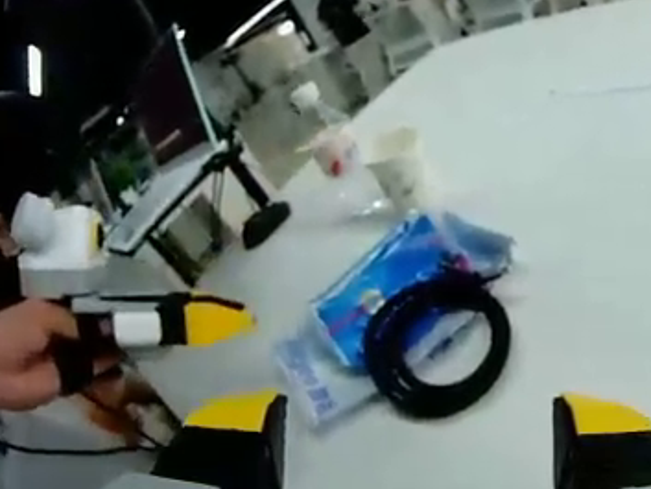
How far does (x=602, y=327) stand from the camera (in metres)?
0.20

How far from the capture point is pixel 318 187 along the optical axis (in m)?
0.67

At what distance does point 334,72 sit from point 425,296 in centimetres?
398.1

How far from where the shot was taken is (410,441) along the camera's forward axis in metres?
0.23

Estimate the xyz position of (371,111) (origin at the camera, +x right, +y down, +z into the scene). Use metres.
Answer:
(0.102, -0.310, 0.873)

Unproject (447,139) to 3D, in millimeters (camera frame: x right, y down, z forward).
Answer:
(175, -154, 534)

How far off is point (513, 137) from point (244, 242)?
43.9 cm

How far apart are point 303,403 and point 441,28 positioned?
2892 millimetres

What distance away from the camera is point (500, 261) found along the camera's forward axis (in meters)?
0.27

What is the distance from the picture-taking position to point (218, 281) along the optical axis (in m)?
0.61

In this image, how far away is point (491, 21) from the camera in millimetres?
2237

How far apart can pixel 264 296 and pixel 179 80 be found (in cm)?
42.7

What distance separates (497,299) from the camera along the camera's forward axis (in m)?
0.25

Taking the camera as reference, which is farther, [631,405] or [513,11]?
[513,11]

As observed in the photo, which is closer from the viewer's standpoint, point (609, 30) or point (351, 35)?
point (609, 30)

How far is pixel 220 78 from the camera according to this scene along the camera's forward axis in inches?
186.84

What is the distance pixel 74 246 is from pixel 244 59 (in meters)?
5.15

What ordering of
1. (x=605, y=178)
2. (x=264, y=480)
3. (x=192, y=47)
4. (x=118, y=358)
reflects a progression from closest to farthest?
(x=264, y=480) < (x=118, y=358) < (x=605, y=178) < (x=192, y=47)

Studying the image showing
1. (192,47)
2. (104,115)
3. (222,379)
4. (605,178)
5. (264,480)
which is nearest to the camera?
(264,480)

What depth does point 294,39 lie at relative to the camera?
4.63 metres

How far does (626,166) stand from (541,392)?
235mm

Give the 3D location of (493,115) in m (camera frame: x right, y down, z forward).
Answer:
(0.241, -0.190, 0.510)

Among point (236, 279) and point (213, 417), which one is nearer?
point (213, 417)
